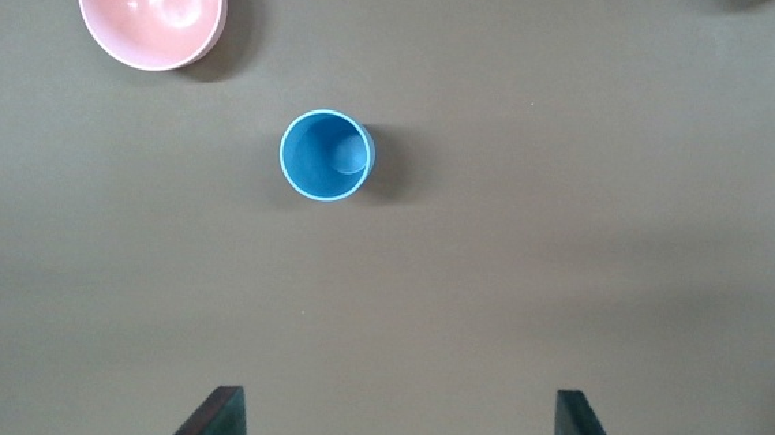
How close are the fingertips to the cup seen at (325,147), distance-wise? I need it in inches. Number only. 16.5
